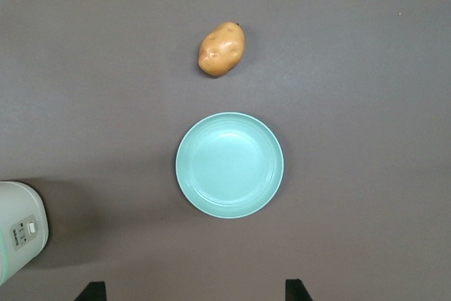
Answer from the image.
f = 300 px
The gripper is lined up with the pale green plate located at 229,166 once it moves 3.0 cm to the right and 1.1 cm up.
Along the gripper's pointing direction, the pale green plate located at 229,166 lies ahead of the fingertips by 42.5 cm.
